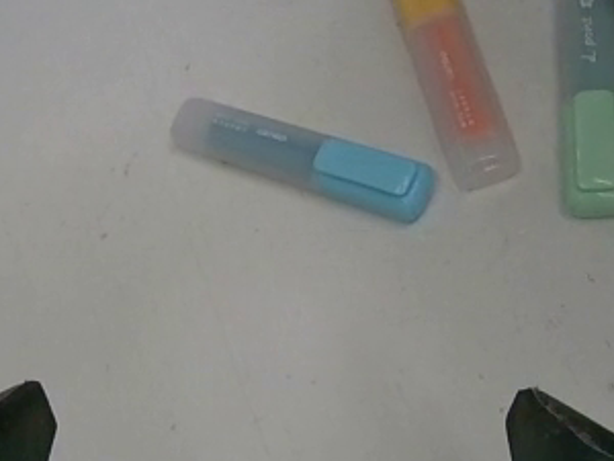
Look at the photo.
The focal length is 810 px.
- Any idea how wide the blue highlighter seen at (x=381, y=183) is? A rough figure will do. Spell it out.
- twenty-two millimetres
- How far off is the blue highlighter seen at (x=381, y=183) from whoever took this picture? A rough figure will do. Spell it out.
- three hundred five millimetres
